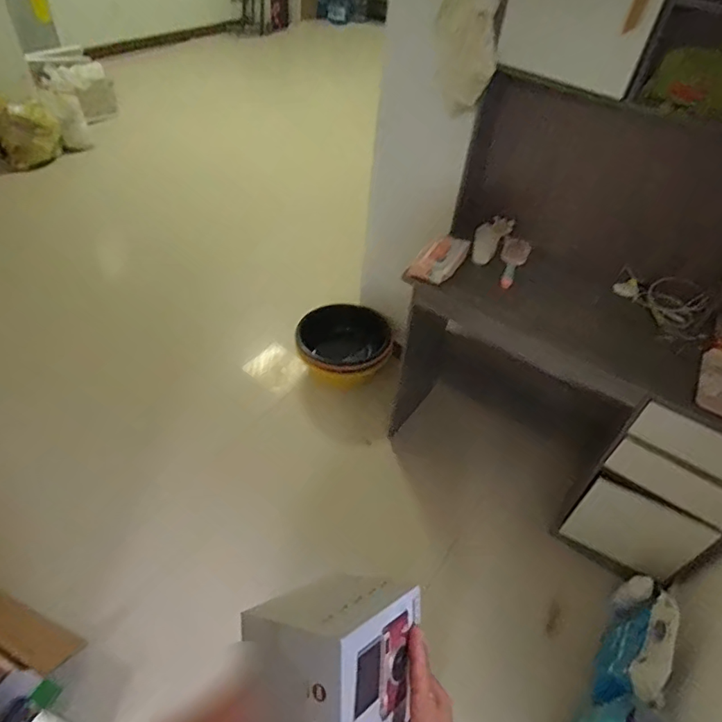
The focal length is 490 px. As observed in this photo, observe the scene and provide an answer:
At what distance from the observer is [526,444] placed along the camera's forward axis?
4.754 feet

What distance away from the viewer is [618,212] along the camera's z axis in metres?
1.302

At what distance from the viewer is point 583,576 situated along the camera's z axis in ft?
4.394

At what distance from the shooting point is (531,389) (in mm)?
1453

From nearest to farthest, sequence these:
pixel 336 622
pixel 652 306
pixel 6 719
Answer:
pixel 336 622 < pixel 6 719 < pixel 652 306

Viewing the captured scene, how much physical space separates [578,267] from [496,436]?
546 millimetres

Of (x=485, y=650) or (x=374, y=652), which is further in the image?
(x=485, y=650)

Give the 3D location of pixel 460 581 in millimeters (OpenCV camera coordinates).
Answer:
(285, 633, 1403)

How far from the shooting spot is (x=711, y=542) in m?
1.221

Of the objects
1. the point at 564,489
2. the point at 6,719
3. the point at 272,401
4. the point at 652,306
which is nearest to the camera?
the point at 6,719

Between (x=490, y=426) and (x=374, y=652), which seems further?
(x=490, y=426)

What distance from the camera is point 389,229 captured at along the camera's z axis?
1.838 m

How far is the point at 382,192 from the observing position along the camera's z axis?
1796 mm

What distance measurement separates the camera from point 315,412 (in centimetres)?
176.4

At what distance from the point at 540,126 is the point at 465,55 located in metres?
0.255

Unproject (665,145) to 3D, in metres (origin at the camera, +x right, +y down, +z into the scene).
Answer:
(0.741, -0.522, 1.195)

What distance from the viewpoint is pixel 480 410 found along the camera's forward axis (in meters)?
1.539

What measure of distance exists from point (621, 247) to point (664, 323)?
0.856ft

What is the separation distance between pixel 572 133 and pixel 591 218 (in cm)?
22.8

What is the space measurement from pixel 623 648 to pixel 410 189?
152.9 cm

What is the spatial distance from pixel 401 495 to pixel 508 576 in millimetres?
379

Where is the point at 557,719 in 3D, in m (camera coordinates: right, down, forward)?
(0.488, 0.888, 1.205)

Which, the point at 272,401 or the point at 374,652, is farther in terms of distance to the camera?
the point at 272,401
